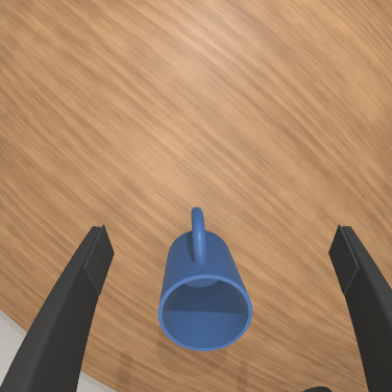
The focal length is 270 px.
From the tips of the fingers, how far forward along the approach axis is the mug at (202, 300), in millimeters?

81 mm more.

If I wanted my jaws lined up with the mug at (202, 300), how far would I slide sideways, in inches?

Maybe 0.8 in left.

